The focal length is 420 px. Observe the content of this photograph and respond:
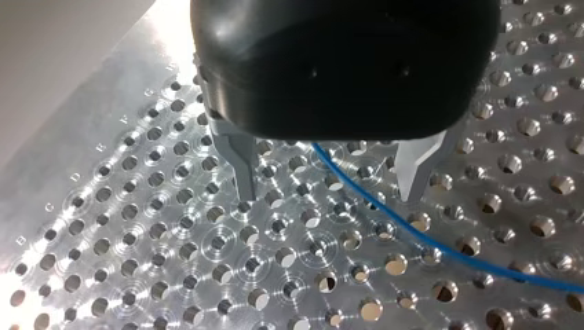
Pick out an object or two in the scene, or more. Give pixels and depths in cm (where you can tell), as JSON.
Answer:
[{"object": "table", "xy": [138, 261], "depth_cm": 19.3}, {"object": "cable", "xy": [418, 234]}]

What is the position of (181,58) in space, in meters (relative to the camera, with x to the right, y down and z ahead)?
(-0.068, -0.070, 0.247)

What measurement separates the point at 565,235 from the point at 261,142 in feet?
0.441

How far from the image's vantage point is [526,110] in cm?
18.3

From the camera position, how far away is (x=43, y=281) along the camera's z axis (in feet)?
0.658

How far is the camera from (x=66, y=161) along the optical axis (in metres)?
0.231

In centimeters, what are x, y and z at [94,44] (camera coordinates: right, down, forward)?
(-13.1, -8.6, 27.2)

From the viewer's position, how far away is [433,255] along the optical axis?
16.6 cm

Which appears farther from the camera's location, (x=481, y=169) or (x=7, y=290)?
(x=7, y=290)

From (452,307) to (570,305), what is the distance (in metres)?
0.040

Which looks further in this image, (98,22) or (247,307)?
(98,22)

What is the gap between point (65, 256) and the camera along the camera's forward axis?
0.669ft

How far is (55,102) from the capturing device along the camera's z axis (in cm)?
25.5

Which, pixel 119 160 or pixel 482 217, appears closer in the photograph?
pixel 482 217

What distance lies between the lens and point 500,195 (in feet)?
0.556

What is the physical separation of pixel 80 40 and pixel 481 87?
0.810 feet

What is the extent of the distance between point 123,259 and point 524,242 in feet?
0.564

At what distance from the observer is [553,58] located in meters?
0.191
